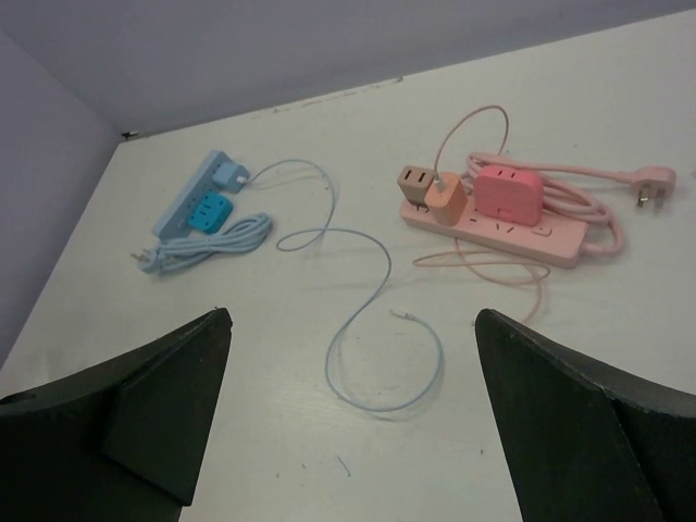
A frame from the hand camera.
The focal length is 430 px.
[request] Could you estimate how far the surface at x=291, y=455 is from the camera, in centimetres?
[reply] It's 44.7cm away.
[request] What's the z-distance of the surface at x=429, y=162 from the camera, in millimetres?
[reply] I'd estimate 564mm.
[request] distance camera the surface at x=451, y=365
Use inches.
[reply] 16.9in from the camera.
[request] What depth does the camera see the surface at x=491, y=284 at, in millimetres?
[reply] It's roughly 453mm from the lens.
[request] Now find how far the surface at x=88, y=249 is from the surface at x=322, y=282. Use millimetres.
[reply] Estimated: 517mm.
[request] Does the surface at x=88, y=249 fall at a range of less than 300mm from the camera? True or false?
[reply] False
